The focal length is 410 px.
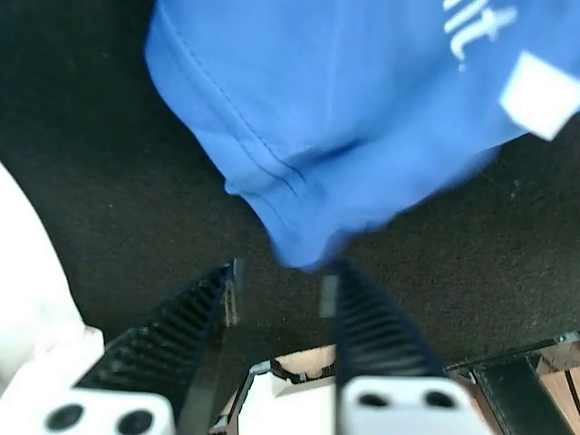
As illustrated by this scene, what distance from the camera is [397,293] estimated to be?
0.660ft

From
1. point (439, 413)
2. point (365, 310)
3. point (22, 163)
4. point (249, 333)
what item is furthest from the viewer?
point (249, 333)

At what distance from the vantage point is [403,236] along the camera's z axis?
18.1cm

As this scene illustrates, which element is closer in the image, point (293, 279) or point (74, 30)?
point (74, 30)

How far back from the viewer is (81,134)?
0.460ft

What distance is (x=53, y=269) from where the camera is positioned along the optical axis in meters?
0.171

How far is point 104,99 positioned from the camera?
0.441ft

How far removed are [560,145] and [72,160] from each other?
185 mm

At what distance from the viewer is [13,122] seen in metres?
0.135

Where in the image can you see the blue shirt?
(344,109)

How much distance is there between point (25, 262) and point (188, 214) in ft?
0.228

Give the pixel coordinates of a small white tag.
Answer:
(541,82)

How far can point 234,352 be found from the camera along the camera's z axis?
0.214m

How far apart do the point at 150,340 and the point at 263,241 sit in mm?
86

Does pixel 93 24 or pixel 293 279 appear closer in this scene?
pixel 93 24

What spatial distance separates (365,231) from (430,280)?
0.049 metres

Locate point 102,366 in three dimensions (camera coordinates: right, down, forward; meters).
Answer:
(-0.038, 0.030, 0.084)

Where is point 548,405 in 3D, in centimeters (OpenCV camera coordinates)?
(14.3, 10.4, 22.6)

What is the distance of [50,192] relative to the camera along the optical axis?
0.497 feet
